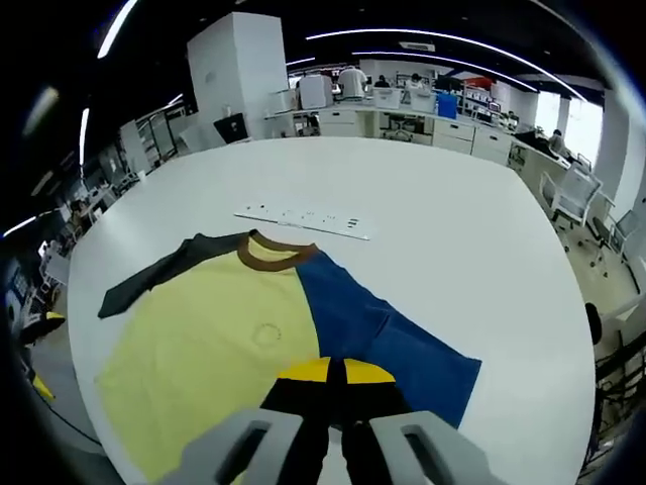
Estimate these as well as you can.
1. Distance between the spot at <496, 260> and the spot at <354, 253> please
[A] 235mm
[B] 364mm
[A]
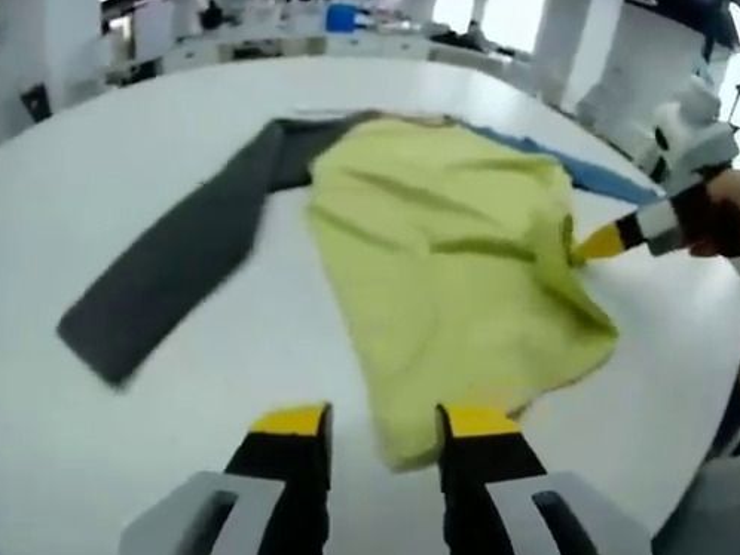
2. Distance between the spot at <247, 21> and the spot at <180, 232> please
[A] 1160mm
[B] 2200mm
[B]
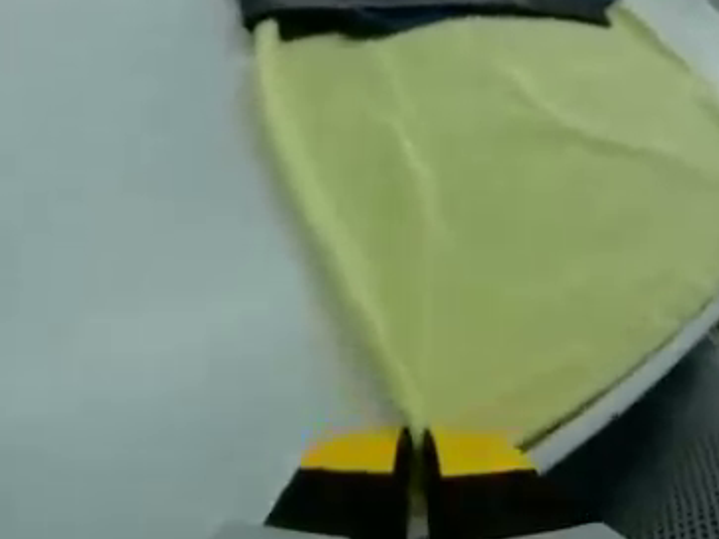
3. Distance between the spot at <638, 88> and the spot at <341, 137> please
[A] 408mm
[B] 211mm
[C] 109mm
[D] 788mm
[B]
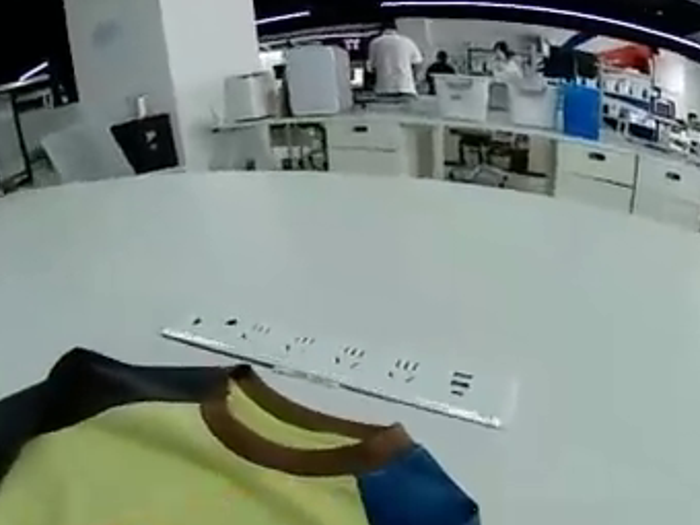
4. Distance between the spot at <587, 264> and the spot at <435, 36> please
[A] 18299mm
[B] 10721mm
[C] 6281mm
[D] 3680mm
[C]
